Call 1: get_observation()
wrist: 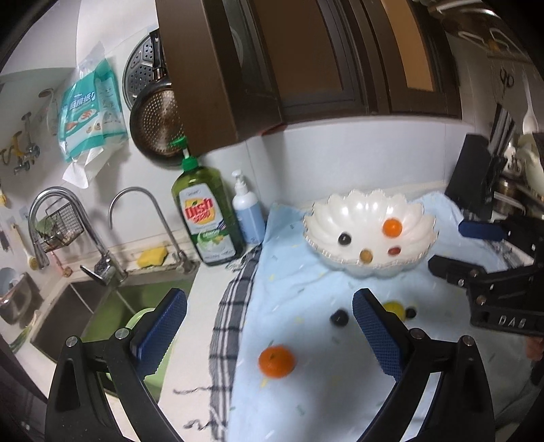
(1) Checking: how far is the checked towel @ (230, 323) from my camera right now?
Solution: Roughly 325 mm from the viewpoint.
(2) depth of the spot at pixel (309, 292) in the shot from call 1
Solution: 343 mm or so.
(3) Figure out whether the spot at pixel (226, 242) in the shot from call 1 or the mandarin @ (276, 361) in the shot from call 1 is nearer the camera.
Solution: That's the mandarin @ (276, 361) in the shot from call 1.
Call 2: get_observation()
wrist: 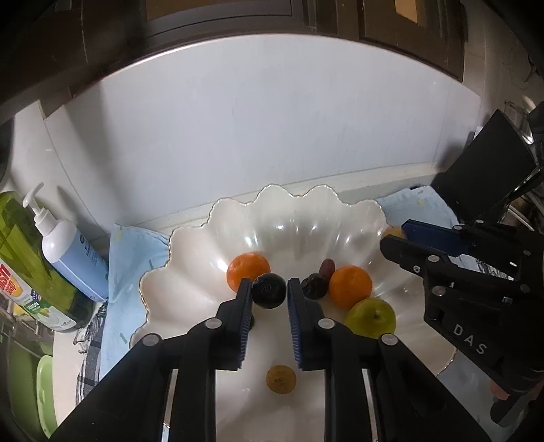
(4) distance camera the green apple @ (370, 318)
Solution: It's about 145 mm away.
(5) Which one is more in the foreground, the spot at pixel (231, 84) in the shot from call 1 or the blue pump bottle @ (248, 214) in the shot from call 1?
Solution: The spot at pixel (231, 84) in the shot from call 1 is closer.
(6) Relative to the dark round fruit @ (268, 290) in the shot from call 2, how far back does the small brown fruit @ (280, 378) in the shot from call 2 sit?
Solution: I'd say 22 mm.
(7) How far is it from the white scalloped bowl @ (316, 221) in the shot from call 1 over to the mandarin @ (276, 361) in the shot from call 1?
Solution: I get 313 mm.
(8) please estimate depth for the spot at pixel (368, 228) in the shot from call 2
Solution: Roughly 215 mm from the viewpoint.
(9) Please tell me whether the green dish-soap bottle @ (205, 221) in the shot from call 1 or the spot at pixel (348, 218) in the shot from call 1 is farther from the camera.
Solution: That's the spot at pixel (348, 218) in the shot from call 1.
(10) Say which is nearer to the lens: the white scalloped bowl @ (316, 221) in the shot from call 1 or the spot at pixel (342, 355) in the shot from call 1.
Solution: The spot at pixel (342, 355) in the shot from call 1, by the look of it.
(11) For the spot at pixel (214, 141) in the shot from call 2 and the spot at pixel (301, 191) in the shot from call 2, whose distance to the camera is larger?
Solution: The spot at pixel (301, 191) in the shot from call 2, it's more distant.
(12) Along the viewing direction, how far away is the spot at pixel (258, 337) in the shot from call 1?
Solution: It's roughly 288 mm from the lens.
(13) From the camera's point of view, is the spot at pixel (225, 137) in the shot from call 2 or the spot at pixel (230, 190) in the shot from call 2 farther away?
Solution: The spot at pixel (230, 190) in the shot from call 2 lies farther out.
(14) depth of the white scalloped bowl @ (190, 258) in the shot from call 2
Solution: It's roughly 210 mm from the lens.
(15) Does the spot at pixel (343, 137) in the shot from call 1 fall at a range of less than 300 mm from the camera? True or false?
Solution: False.
